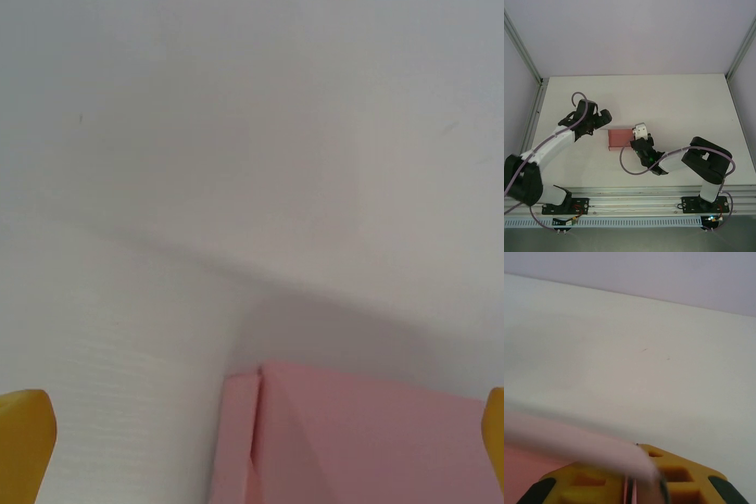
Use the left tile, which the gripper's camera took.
The distance from the camera to the surface at [436, 61] is 30.9 centimeters.
The image puts the surface at [381, 158] at a depth of 27.9 centimeters.
The surface at [436, 61] lies at a distance from the surface at [313, 203] of about 15.9 centimeters.
From the viewpoint of this photo, the surface at [389, 362] is 26.3 centimeters away.
The scene depth at the surface at [313, 203] is 25.5 centimeters.
Judging by eye, the surface at [266, 463] is 21.6 centimeters from the camera.
Measured from the camera, the closer of the surface at [369, 72] and the surface at [69, 469] is the surface at [69, 469].
distance from the surface at [369, 72] to the surface at [69, 469] is roughly 28.7 centimeters
